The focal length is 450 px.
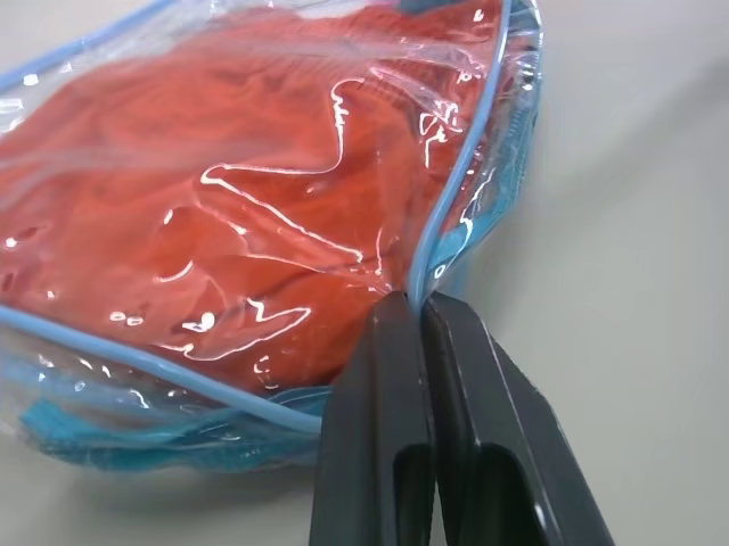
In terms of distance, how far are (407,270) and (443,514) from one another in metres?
0.05

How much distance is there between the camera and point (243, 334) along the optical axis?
96 millimetres

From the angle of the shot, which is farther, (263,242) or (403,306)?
(263,242)

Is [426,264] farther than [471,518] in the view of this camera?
Yes

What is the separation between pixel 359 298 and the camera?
3.83 inches

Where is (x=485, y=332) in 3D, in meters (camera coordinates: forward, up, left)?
(0.074, -0.010, -0.020)

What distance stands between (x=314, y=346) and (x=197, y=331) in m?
0.03

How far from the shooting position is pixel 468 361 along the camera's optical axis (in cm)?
6.8

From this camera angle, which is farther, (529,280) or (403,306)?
(529,280)

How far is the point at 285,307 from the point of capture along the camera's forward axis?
98mm

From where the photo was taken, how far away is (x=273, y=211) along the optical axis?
115 mm

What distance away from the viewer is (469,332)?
2.92 inches

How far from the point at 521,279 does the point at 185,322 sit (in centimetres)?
9.0

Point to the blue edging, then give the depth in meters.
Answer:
(428, 241), 0.097 meters

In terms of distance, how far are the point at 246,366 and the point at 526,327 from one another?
0.243ft

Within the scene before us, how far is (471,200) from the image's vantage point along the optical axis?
0.12m

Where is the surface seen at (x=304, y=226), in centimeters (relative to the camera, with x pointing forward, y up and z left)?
(11.2, 1.2, 1.5)

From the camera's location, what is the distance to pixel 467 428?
0.06 meters
